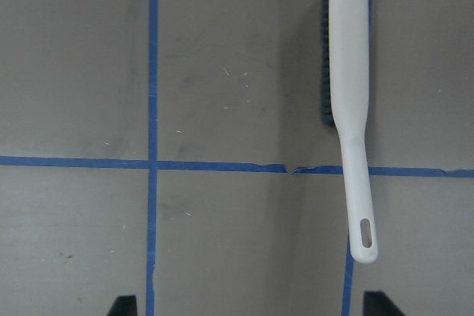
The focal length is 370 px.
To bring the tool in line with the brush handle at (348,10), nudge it right.
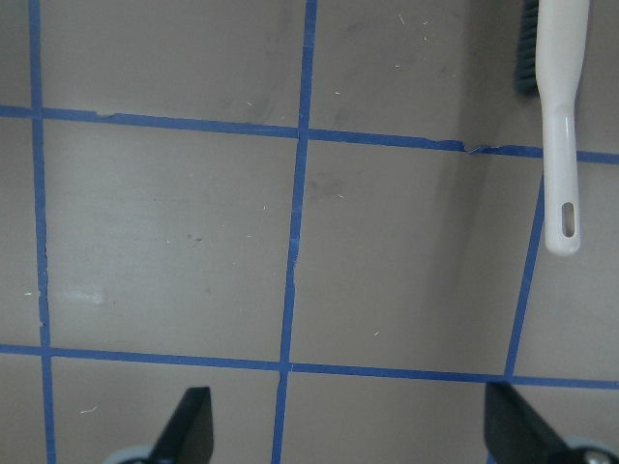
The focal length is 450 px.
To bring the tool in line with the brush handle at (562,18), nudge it right.
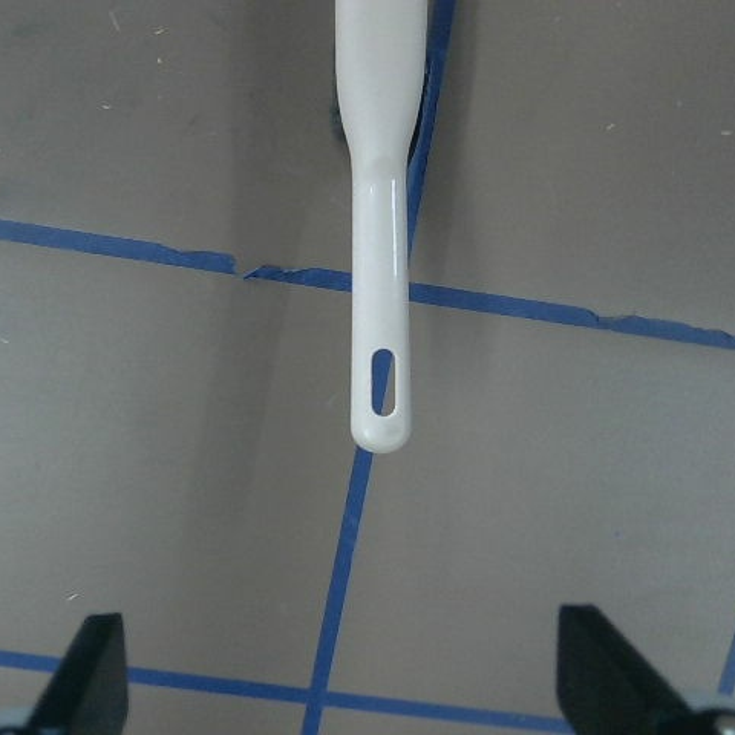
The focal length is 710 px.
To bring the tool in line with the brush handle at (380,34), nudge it right.
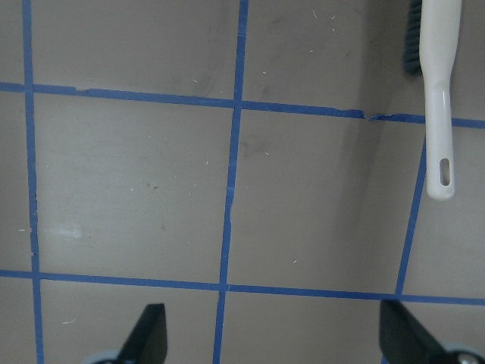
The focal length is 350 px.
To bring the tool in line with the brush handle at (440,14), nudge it right.
